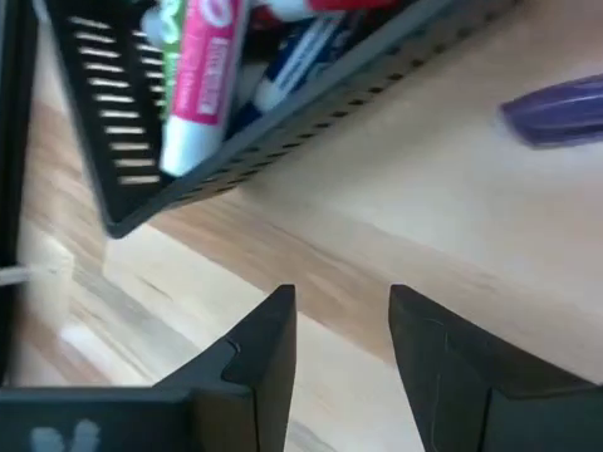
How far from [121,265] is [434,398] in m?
0.195

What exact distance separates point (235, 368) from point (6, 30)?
0.961 feet

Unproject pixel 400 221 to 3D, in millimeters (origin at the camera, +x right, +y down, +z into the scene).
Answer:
(33, -1, 138)

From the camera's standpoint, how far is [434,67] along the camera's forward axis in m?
0.128

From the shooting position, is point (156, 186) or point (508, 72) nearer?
point (508, 72)

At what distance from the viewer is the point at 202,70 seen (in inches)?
4.66

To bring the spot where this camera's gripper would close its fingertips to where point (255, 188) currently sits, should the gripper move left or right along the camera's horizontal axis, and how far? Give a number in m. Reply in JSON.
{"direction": "left", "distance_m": 0.030}

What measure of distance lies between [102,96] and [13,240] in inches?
7.88

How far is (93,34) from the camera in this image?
0.521 feet

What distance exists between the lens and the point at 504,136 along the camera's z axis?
0.118m

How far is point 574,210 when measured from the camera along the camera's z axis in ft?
0.361

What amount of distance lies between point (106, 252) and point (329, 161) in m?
0.153

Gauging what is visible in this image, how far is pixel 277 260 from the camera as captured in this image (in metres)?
0.167

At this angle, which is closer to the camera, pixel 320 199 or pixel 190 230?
pixel 320 199

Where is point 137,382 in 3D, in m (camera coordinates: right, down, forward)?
(-0.091, 0.087, 0.225)

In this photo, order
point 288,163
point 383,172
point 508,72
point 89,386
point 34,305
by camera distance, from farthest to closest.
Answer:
point 34,305
point 89,386
point 288,163
point 383,172
point 508,72

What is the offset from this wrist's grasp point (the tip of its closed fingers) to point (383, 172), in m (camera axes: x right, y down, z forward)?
(0.017, -0.037, 0.031)

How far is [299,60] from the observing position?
0.435 feet

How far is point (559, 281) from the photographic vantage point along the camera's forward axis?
113mm

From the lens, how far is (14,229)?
0.290 metres

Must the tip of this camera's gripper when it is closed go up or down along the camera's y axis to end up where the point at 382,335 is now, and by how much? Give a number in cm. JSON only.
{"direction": "down", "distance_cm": 2.0}

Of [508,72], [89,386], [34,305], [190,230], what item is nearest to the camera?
[508,72]

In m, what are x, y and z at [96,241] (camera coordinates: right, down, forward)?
(-0.120, 0.009, 0.239)

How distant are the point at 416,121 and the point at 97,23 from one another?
130mm

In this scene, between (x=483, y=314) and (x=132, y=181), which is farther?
(x=132, y=181)

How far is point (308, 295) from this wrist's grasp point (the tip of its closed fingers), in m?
0.052

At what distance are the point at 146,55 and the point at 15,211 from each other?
0.189 m
